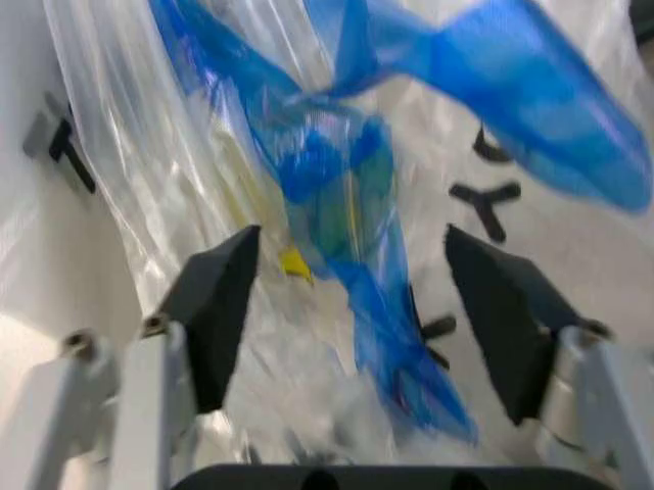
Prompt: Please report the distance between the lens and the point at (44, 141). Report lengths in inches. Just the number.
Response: 5.4

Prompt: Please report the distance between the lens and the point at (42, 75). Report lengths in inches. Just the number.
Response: 5.5

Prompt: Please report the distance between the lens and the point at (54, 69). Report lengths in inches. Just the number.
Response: 5.7

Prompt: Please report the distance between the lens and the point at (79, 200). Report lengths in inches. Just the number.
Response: 6.1

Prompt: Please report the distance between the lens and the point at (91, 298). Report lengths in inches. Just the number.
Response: 6.2

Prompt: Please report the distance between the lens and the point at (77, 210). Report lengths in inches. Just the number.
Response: 6.0

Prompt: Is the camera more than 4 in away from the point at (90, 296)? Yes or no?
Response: Yes.

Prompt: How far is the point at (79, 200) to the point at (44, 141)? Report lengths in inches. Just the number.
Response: 0.9

